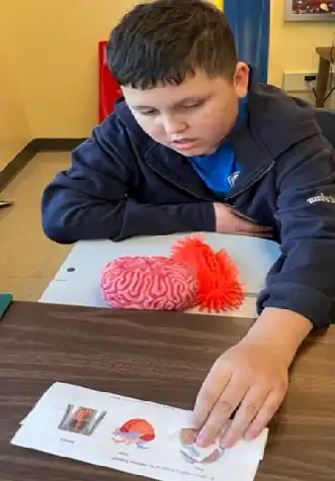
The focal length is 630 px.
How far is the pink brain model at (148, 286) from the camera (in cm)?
89.6
